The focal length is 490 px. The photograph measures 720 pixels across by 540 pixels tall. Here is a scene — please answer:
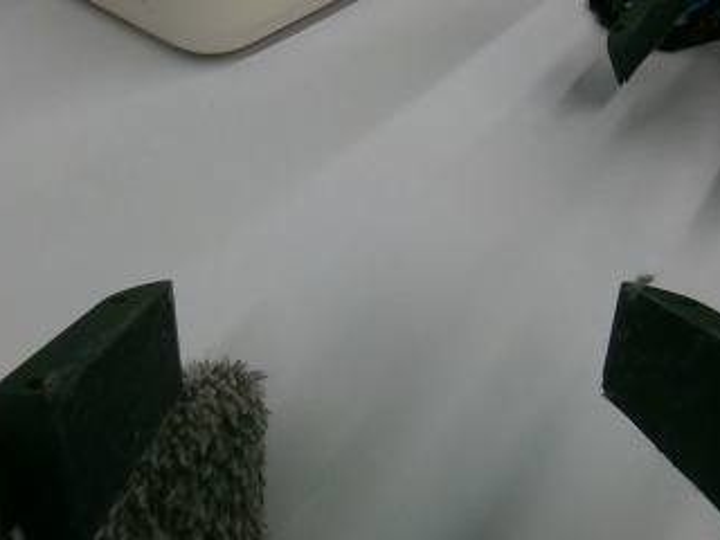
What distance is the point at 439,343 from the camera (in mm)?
156

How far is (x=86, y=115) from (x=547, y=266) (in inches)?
8.54

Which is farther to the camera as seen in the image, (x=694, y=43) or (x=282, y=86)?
(x=694, y=43)

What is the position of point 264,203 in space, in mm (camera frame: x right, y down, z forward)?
(-38, -26, 193)

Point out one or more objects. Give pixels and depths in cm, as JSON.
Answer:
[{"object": "cloth", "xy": [203, 448], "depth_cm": 9.8}]

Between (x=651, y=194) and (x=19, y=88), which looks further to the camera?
(x=19, y=88)

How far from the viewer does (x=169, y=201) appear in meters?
0.19

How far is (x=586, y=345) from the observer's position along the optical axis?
0.16 metres

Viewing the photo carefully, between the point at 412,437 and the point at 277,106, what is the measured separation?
167mm

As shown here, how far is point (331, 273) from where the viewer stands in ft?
0.57

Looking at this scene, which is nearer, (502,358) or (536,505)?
(536,505)

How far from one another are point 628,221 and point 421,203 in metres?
0.08

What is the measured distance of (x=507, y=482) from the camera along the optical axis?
0.428 ft

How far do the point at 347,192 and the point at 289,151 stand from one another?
0.04 m

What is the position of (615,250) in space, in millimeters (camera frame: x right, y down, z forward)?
(93, -7, 180)

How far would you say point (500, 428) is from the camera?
0.14 metres

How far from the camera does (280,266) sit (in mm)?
175

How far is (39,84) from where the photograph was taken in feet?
0.80
